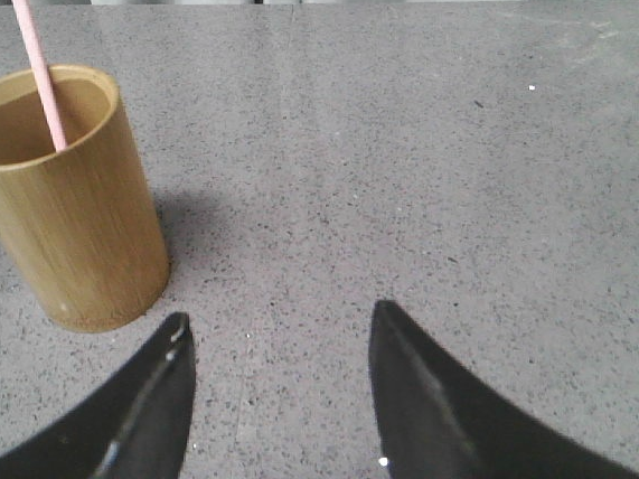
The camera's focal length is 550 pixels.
At full length, the yellow-brown bamboo holder @ (71, 213) measures close to 14.7 centimeters.
From the lens, the yellow-brown bamboo holder @ (71, 213) is about 25.2 centimeters away.
The span of the yellow-brown bamboo holder @ (71, 213) from edge to edge is 7.6 centimeters.
